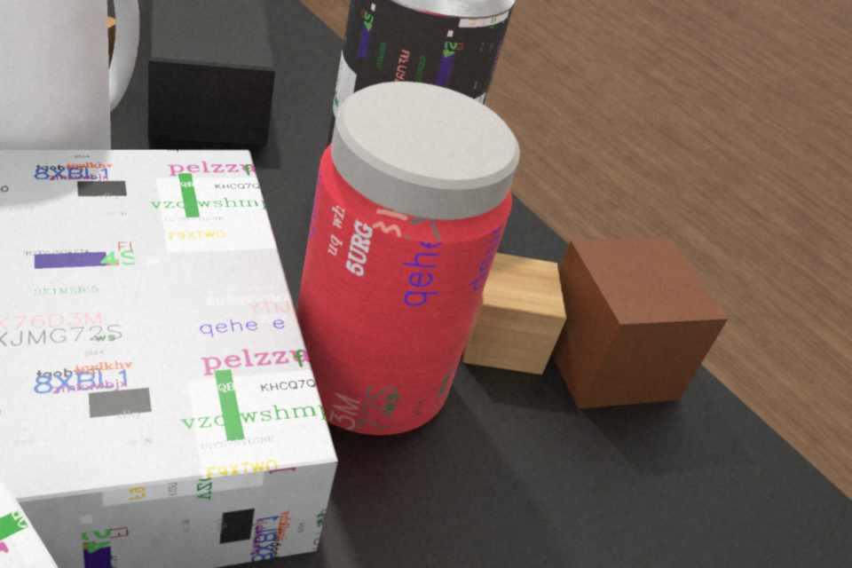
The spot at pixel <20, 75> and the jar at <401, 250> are 15.9 centimeters apart.
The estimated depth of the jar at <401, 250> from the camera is 26.5 centimeters.
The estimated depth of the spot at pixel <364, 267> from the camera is 27.3 centimeters.
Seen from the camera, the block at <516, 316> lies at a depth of 34.9 centimeters.
